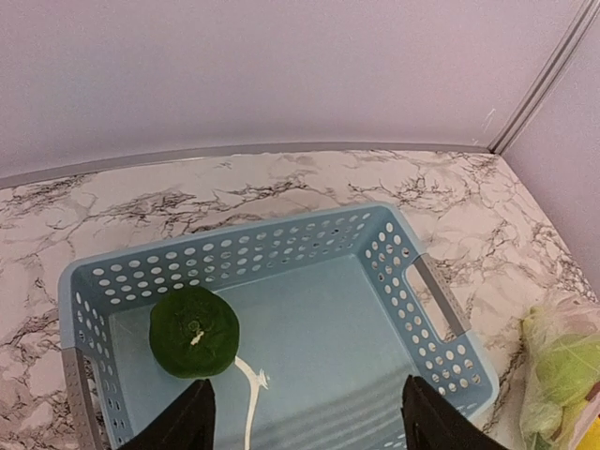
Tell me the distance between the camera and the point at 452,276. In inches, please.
14.9 inches
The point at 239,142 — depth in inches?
17.5 inches
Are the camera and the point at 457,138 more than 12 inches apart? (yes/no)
yes
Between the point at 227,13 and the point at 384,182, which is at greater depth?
the point at 384,182
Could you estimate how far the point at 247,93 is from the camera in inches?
15.0 inches
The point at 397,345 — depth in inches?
11.8 inches
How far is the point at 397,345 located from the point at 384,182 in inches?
9.6 inches
